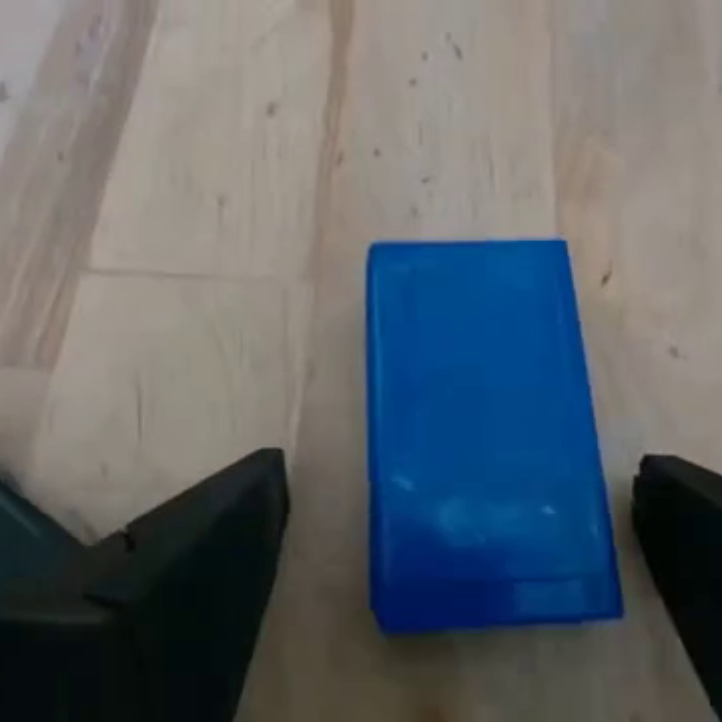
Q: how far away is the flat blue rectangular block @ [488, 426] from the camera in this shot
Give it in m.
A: From the lens, the flat blue rectangular block @ [488, 426] is about 0.097 m away.
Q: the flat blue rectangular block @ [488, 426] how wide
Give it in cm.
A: Side to side, the width of the flat blue rectangular block @ [488, 426] is about 3.4 cm.
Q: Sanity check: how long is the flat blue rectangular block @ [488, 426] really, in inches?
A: The estimated length of the flat blue rectangular block @ [488, 426] is 2.4 in.
